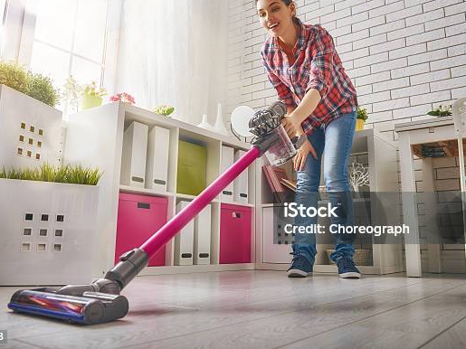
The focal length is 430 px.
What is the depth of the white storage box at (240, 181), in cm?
277.0
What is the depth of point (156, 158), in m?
2.26
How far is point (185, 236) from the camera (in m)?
2.32
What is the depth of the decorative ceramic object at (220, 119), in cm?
292.0
